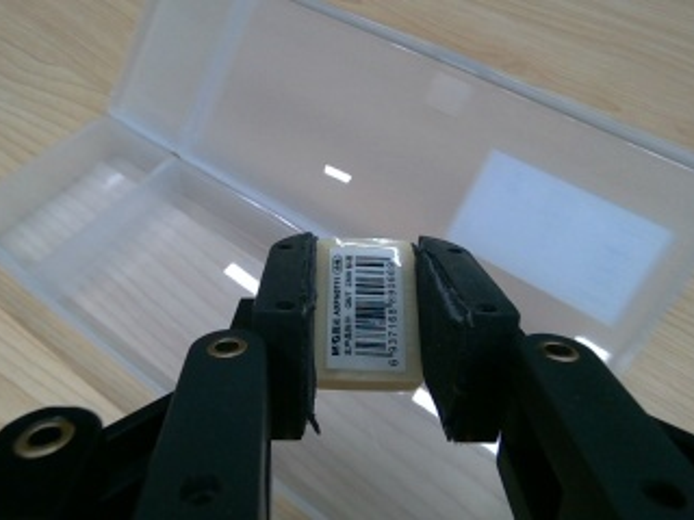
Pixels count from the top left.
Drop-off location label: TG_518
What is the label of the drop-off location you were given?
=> The drop-off location label is TG_518.
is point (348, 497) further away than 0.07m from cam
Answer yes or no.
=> Yes
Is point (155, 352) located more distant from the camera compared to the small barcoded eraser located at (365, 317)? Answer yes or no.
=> Yes
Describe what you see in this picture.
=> My black gripper jaws are holding a small cream-coloured block with a barcode label above an open, translucent plastic case on a light wood-grain surface.
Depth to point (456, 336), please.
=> 0.075m
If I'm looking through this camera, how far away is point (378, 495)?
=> 0.139m
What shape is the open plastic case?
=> The case is rectangular.
